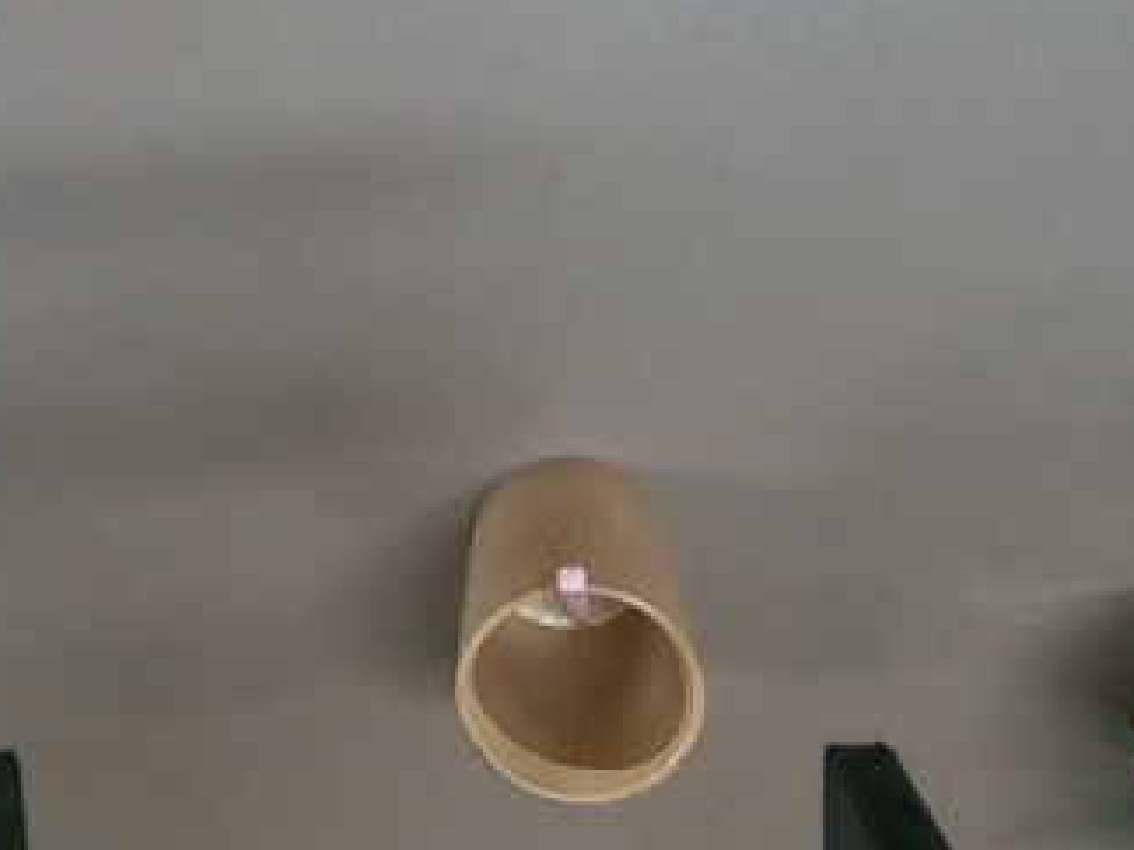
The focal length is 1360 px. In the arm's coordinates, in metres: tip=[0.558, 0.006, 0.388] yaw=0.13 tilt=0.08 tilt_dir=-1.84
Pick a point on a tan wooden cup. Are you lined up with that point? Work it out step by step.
Tan wooden cup: pixel (575, 683)
Where the gripper would land: (511, 241)
Gap right in the picture: about 0.023 m
Gap up in the picture: about -0.161 m
Picture right, in the arm's axes = (cos(yaw), sin(yaw)) = (cos(0.13), sin(0.13)) = (0.992, 0.130)
Picture up, in the arm's axes = (-sin(yaw), cos(yaw)) = (-0.130, 0.992)
Move = gap right * picture right + gap up * picture up = 0.023 * (0.992, 0.130) + (-0.161) * (-0.130, 0.992) = (0.044, -0.157) m
New position = tip + move = (0.558, 0.006) + (0.044, -0.157) = (0.602, -0.151) m
Length of the move = sqrt(0.044^2 + (-0.157)^2) = 0.163 m
Lined up (within 0.02 m)? 0.163 >= 0.02, so no
